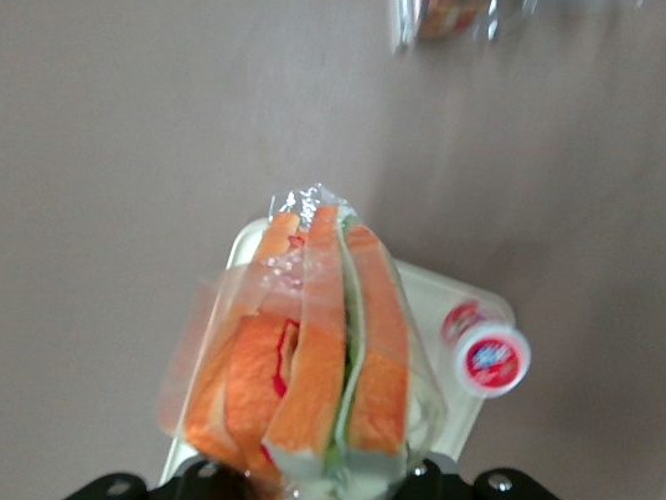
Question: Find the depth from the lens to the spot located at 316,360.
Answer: 117 mm.

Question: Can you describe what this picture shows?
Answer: A clear-wrapped, sandwich-like item with orange-brown sides sits at a dark gripper above a pale tray, with a small red and white container to the right and part of another clear package at the top, all on a plain grey-brown surface.

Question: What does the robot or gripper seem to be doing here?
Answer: It seems to be handling a clear-wrapped food item over a pale tray.

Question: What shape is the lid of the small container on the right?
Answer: The lid is round.

